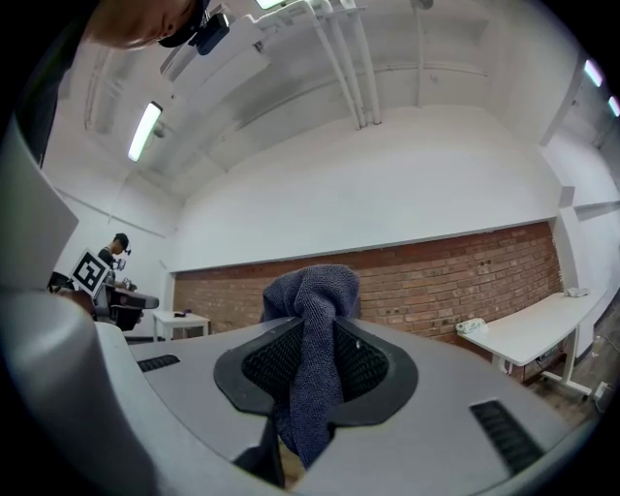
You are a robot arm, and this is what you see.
viewer distance to the spot at <278, 138> (feet) = 5.6
distance from the spot at <289, 181> to the spot at <276, 275> (feet) = 3.1
range the spot at <261, 119> to the spot at <278, 138> (feet) = 1.1
estimated depth of the spot at <276, 275> (feet) = 4.4
the spot at <212, 158> depth (feet) = 6.2
